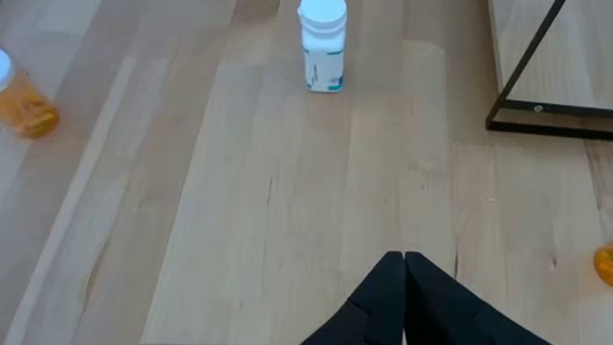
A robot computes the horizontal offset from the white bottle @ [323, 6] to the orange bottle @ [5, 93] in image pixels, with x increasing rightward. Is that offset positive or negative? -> negative
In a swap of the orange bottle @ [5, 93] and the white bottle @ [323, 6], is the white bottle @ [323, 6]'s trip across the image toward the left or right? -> left
